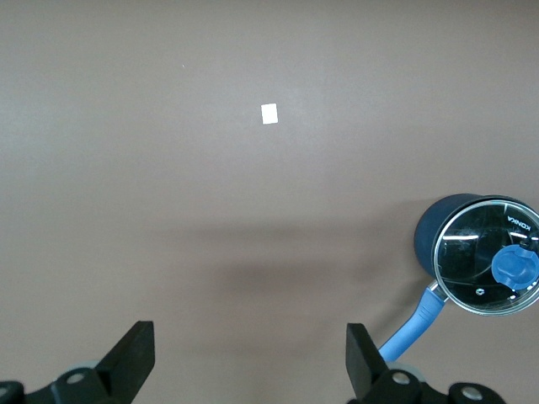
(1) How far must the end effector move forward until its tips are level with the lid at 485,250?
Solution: Approx. 29.5 centimeters.
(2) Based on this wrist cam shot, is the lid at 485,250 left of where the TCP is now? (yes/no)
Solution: No.
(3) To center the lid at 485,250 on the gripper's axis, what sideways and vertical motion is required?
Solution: 31.3 centimeters to the right; 2.7 centimeters down.
